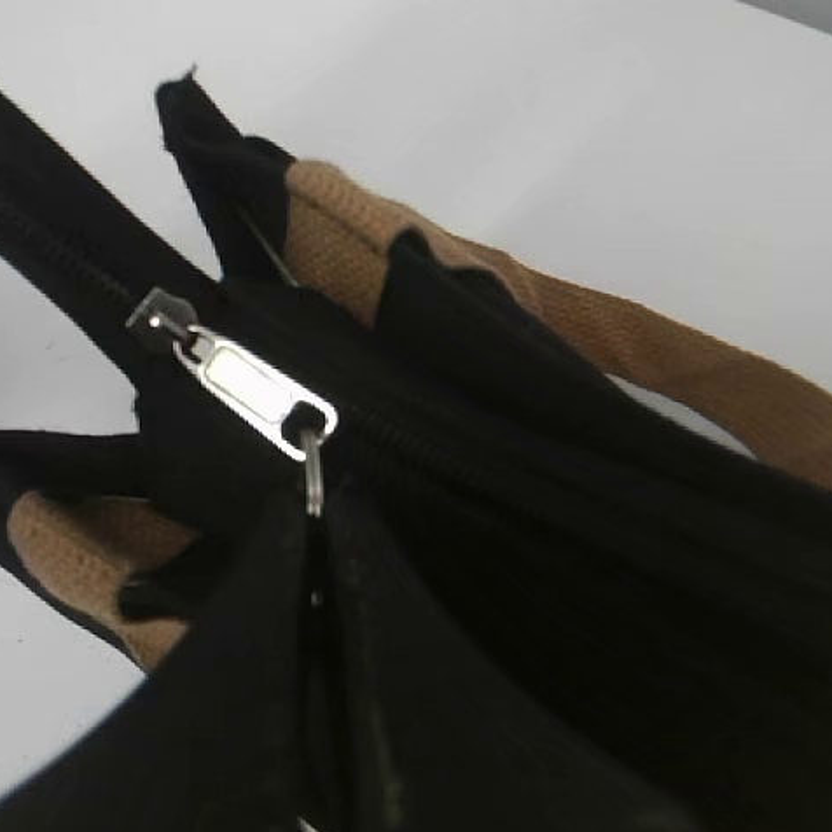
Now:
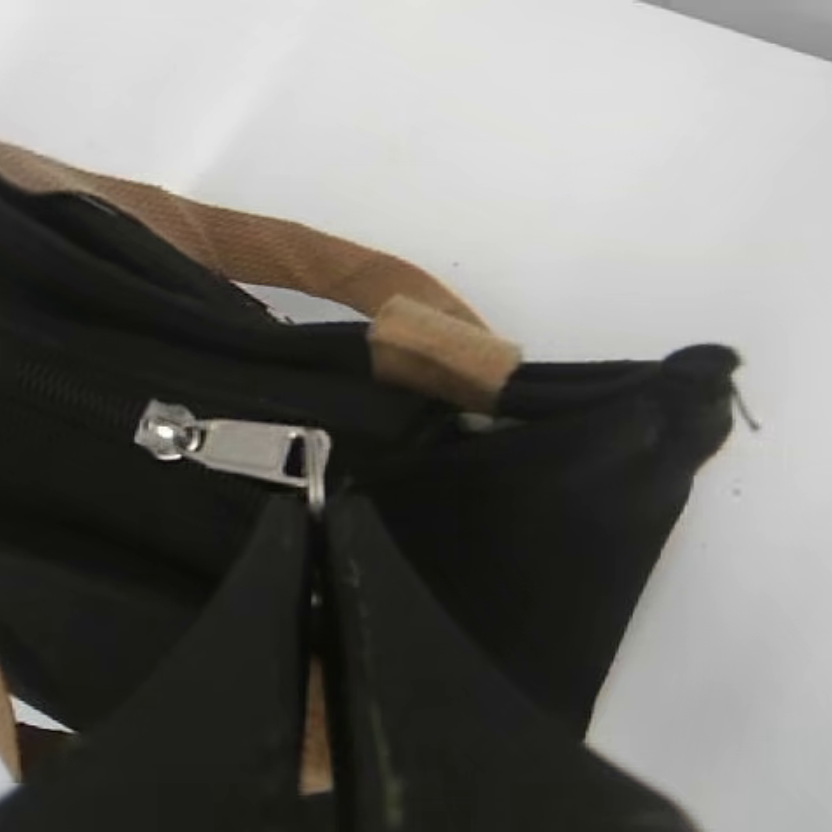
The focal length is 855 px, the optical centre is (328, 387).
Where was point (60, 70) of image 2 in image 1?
[336, 109]
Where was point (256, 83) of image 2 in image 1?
[548, 141]
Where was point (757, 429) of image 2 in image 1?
out of view
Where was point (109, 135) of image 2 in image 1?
[380, 179]
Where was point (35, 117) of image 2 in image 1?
[305, 153]
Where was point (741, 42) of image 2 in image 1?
out of view
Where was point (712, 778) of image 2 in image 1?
out of view
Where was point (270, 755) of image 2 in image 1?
on the gripper
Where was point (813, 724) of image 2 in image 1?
out of view
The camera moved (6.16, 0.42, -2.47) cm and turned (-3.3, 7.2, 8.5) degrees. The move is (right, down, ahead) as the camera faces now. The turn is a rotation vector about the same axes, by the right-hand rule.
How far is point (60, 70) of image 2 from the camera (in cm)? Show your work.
Match in image 1: (336, 109)
Lens distortion: small
Without the rotation = (336, 109) rotated by (3.3, -7.2, -8.5) degrees = (181, 61)
Disparity in x = 181 − 60 = 121 px
Pixels from centre = 181 − 328 = -147 px
Depth = (focal length × move right − pixels from centre × move ahead) ÷ disparity = (855 × 6.16 − (-147) × (-2.47)) ÷ 121 = (5266.8 − 363.09) ÷ 121 = 4903.71 ÷ 121 = 40.5 cm
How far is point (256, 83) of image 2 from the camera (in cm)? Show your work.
Match in image 1: (548, 141)
Lens distortion: small
Without the rotation = (548, 141) rotated by (3.3, -7.2, -8.5) degrees = (398, 71)
Disparity in x = 398 − 256 = 142 px
Pixels from centre = 398 − 328 = 70 px
Depth = (focal length × move right − pixels from centre × move ahead) ÷ disparity = (855 × 6.16 − 70 × (-2.47)) ÷ 142 = (5266.8 − (-172.9)) ÷ 142 = 5439.7 ÷ 142 = 38.3 cm
